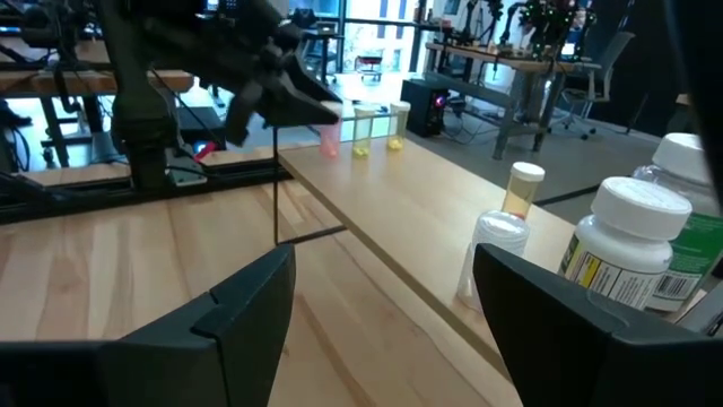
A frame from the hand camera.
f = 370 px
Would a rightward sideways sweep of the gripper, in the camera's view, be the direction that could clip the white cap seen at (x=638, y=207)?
Yes

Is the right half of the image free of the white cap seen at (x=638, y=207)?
No

